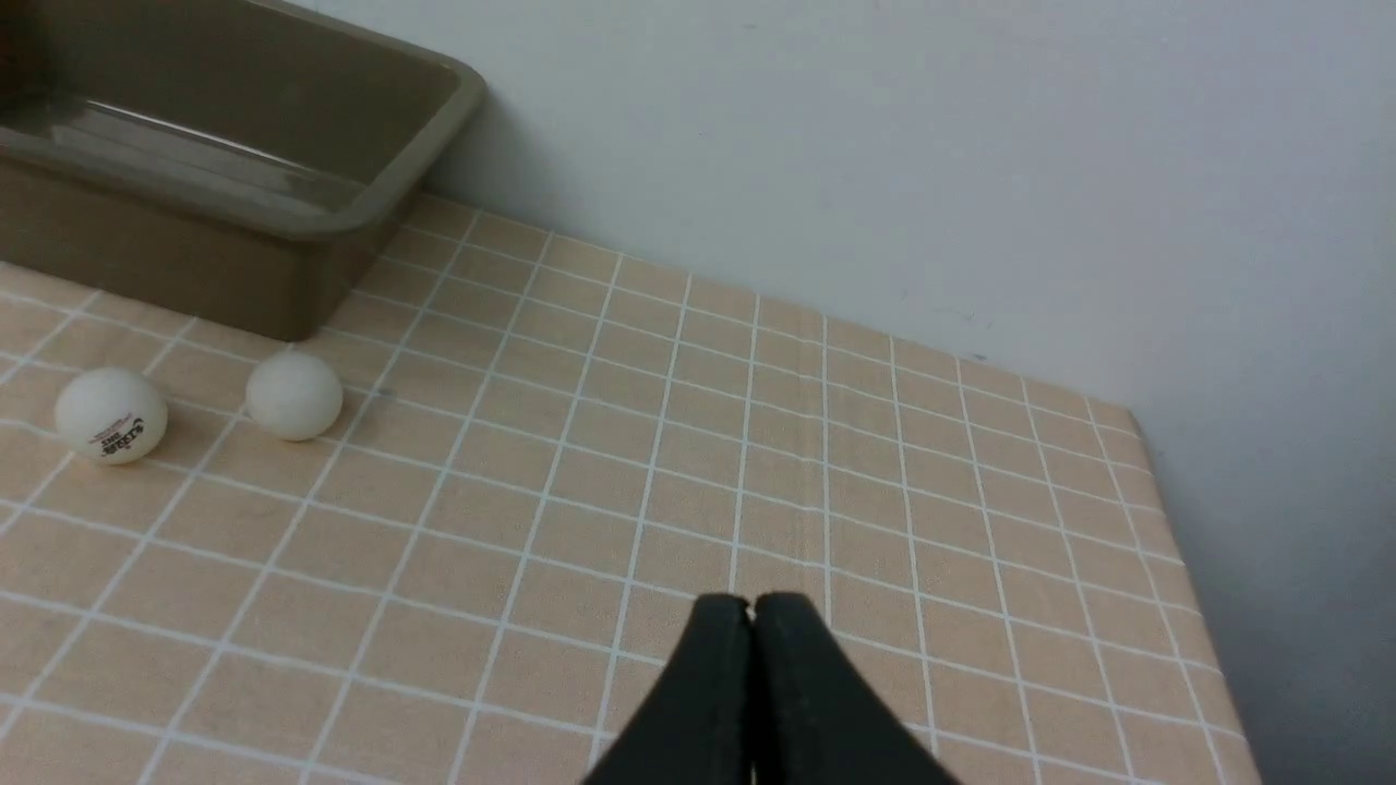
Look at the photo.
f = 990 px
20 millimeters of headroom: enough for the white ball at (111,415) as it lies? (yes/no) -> No
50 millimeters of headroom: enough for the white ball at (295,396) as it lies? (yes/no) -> Yes
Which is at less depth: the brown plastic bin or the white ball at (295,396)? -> The white ball, by the look of it.
